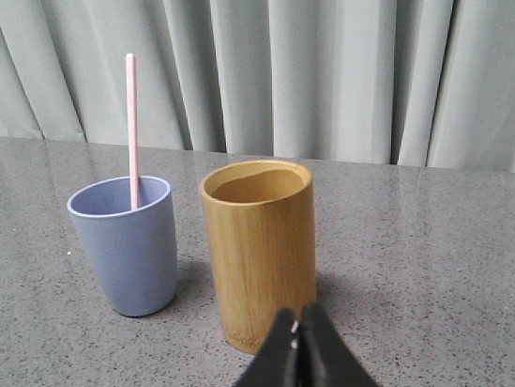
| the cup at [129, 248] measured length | 4.7 in |
